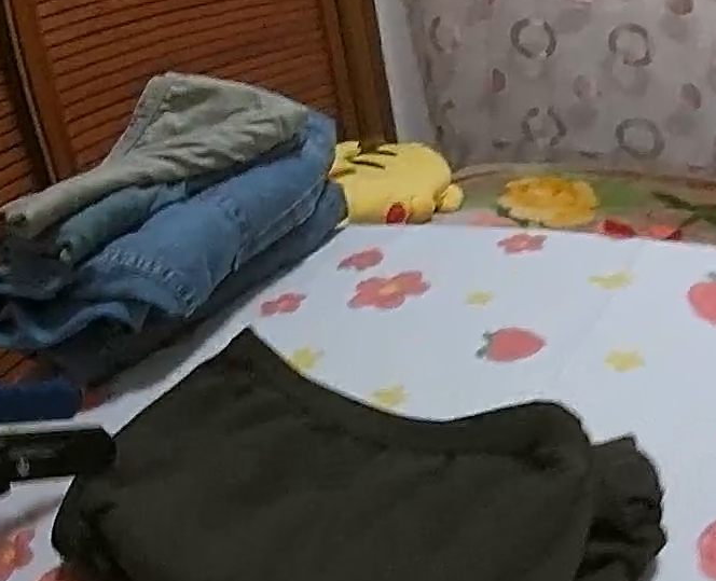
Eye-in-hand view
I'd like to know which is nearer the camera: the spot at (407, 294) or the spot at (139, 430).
The spot at (139, 430)
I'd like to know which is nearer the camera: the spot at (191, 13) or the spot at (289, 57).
The spot at (191, 13)
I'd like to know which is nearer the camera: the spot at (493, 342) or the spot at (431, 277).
The spot at (493, 342)
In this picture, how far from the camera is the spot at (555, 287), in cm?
About 40.5 cm
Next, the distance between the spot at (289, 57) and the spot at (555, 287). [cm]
About 108.2 cm
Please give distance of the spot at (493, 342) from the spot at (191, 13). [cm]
About 100.7 cm
